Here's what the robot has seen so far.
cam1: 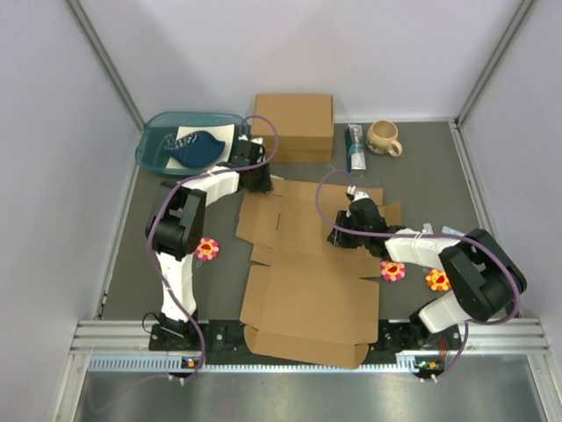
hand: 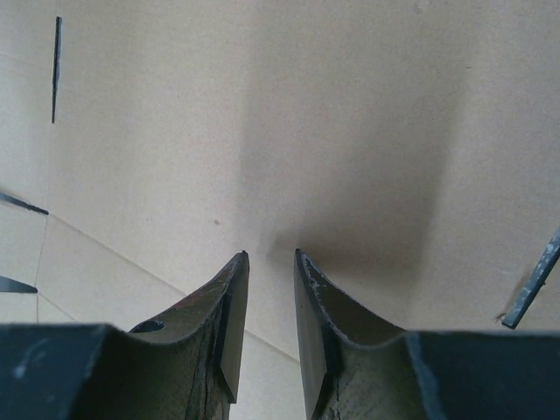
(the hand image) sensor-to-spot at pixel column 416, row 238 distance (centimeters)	13
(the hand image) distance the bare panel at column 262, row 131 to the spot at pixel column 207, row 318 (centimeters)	9
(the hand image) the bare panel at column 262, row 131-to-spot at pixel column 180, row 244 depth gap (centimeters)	3
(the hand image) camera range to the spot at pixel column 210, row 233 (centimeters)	17
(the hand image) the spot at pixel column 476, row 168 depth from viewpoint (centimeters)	12
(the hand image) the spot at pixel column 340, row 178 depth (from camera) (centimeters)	14
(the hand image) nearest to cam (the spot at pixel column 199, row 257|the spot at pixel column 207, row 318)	spot at pixel column 207, row 318
